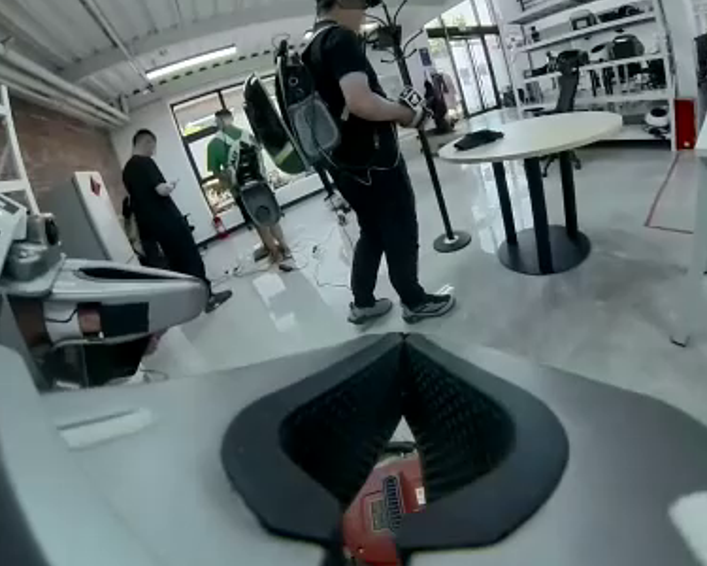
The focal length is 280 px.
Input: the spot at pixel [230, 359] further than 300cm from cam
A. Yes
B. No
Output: B.
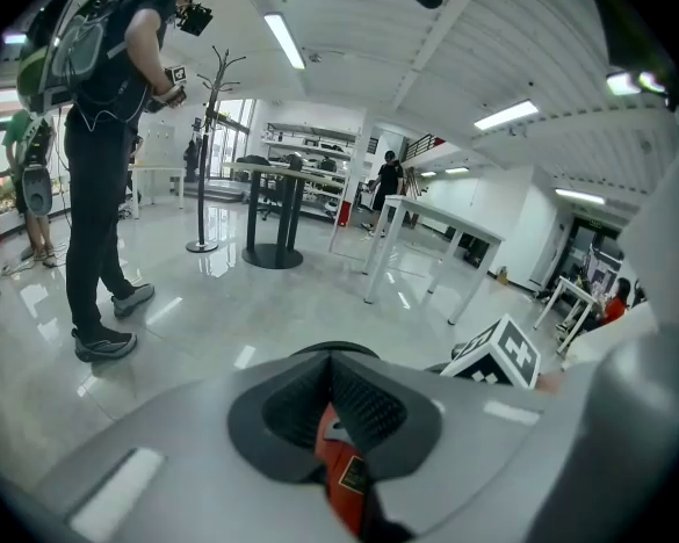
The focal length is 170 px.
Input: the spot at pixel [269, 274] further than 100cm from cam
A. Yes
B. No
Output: A.
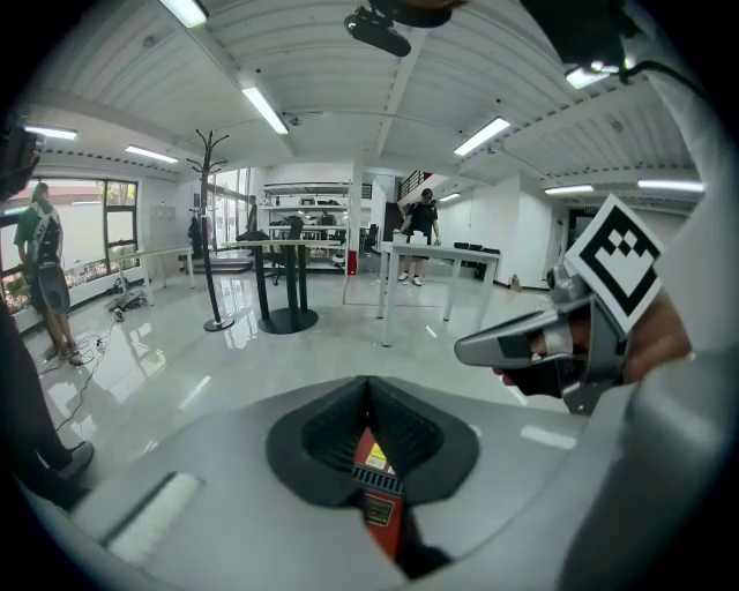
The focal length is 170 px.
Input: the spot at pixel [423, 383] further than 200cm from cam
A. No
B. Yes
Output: A.
